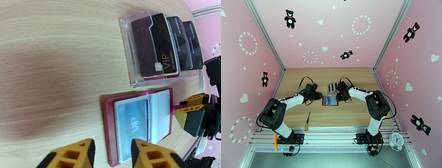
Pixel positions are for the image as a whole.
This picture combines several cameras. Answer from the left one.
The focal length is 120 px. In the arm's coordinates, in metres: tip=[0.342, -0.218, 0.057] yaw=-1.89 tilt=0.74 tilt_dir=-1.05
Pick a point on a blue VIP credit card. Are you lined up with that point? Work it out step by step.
Blue VIP credit card: at (132, 122)
Where the gripper would land if it went straight down: (91, 127)
Error right in the image ≈ 0.054 m
Error up in the image ≈ 0.003 m
Image right, in the arm's axes = (cos(yaw), sin(yaw)) = (cos(-1.89), sin(-1.89)) = (-0.314, -0.949)
Image up, in the arm's axes = (-sin(yaw), cos(yaw)) = (0.949, -0.314)
Move = error right × image right + error up × image up = 0.054 × (-0.314, -0.949) + 0.003 × (0.949, -0.314) = (-0.014, -0.052) m
Goal = tip + move = (0.342, -0.218) + (-0.014, -0.052) = (0.328, -0.270) m
Length of the move = √((-0.014)² + (-0.052)²) = 0.054 m
Lined up (within 0.02 m)? 0.054 ≥ 0.02, so no
